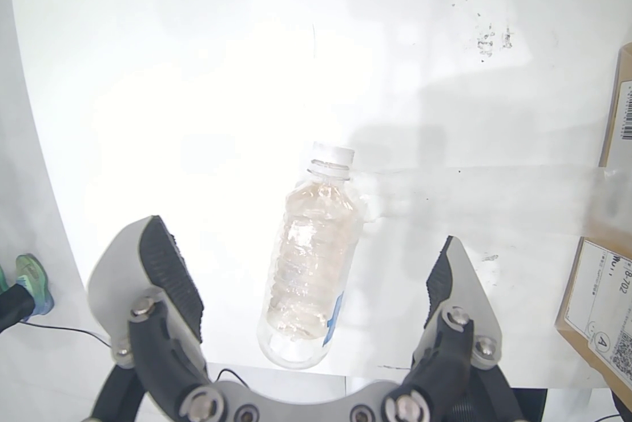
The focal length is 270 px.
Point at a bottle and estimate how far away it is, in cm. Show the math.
Position in the image: (298, 329)
Opposite edges: (289, 367), (338, 147)
Apparent size = sqrt((338 - 289)**2 + (367 - 147)**2) = 225 px
Actual size ~ 18.3 cm
Distance from the camera = focal length * actual size / apparent size = 270 * 18.3 / 225 = 22.0 cm
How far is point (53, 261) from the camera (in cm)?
108.4
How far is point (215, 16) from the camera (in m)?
0.20
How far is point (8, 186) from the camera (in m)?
1.00
